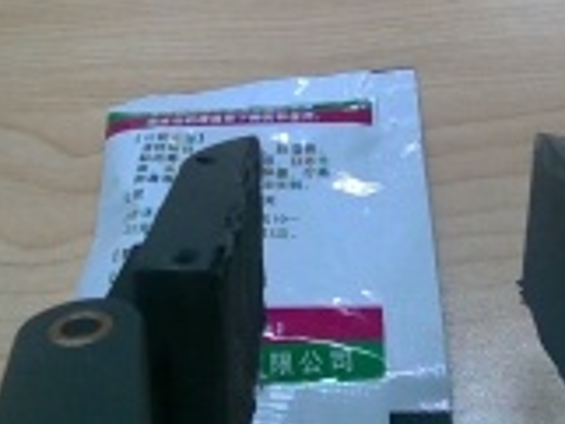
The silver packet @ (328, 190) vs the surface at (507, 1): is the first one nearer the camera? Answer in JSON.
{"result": true}
